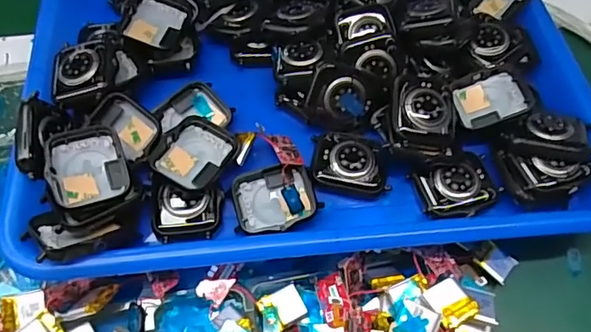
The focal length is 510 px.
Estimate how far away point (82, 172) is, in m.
0.251
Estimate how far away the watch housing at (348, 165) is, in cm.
28.3
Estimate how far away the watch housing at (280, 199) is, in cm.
26.9
